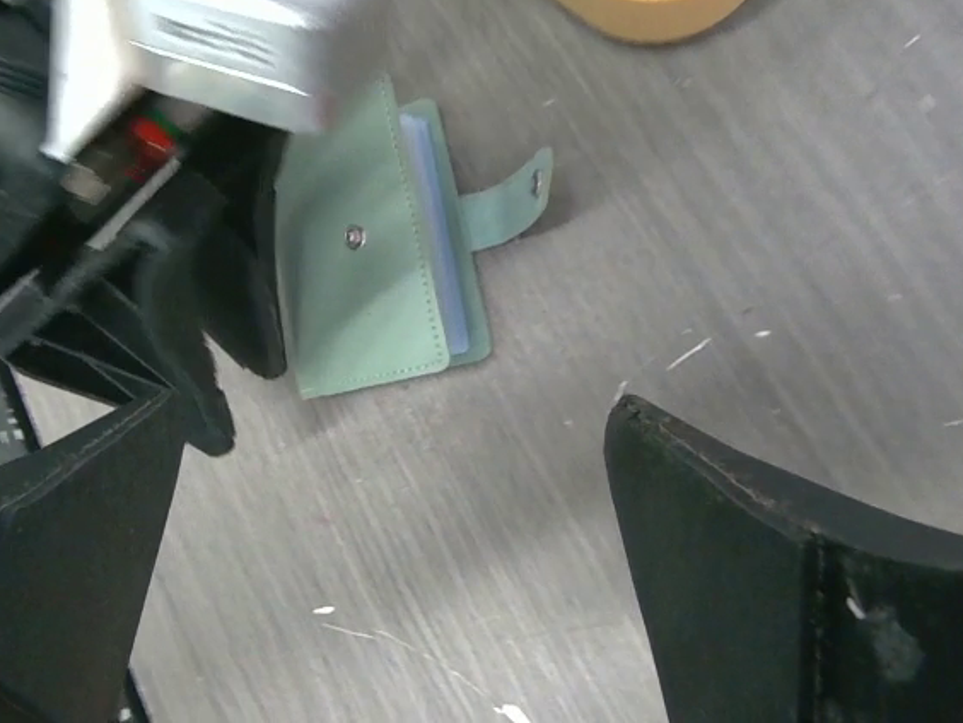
From the fingertips, how far forward (along the gripper axis) is the yellow tray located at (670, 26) in cm? Leave out the unit. 15.0
In this picture, the card holder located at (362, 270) is left of the gripper or right? left
Where is the yellow tray left-right relative to the gripper fingers, and how far in cm? right 9.3
